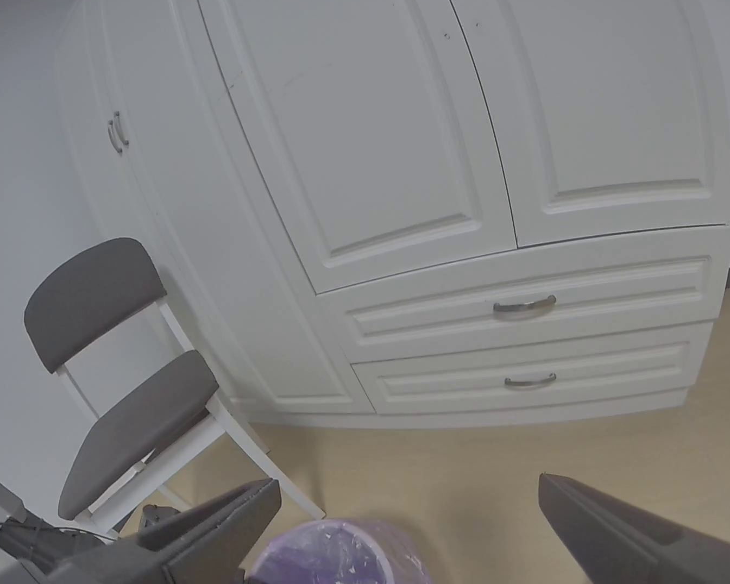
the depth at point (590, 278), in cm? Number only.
37.7
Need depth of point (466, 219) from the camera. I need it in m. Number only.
0.431
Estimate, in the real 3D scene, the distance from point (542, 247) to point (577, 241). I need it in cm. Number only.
5.7
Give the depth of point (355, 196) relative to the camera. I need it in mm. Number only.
481
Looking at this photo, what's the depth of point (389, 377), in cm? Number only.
64.0
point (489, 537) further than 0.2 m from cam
Yes
